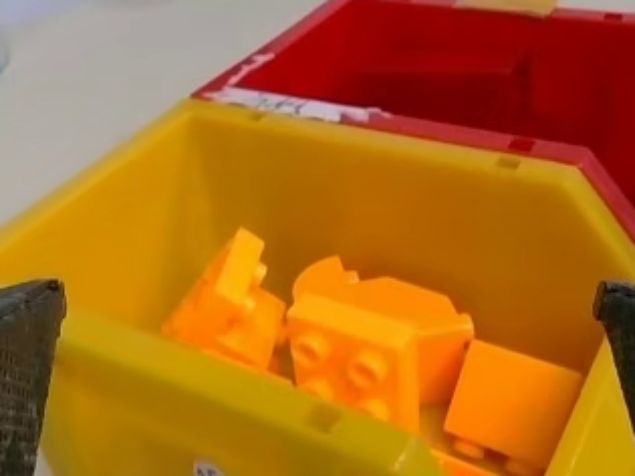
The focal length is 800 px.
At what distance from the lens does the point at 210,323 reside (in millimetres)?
233

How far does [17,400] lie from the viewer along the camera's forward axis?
8.4 cm

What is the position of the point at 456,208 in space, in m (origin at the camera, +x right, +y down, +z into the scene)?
(0.041, -0.009, 0.240)

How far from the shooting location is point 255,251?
0.794 ft

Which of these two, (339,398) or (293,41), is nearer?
(339,398)

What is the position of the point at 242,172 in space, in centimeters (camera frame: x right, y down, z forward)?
(-2.6, -2.2, 27.5)

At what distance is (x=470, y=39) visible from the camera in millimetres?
336

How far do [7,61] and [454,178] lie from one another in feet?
1.327

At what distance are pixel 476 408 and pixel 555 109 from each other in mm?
150

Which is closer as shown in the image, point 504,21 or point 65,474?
point 65,474

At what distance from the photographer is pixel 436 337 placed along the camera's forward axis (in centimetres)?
23.6

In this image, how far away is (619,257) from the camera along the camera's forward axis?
0.727 feet

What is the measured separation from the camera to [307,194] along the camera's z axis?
26.7 cm

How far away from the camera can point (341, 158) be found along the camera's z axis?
255mm

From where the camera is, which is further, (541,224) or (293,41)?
(293,41)

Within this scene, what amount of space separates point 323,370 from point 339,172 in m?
0.066

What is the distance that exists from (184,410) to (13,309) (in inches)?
3.53

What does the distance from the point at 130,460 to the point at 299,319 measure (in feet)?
0.200

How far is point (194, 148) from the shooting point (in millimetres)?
277

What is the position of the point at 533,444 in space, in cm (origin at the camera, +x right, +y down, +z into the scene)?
(5.7, 5.5, 21.6)

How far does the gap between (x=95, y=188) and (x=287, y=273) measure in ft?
0.247
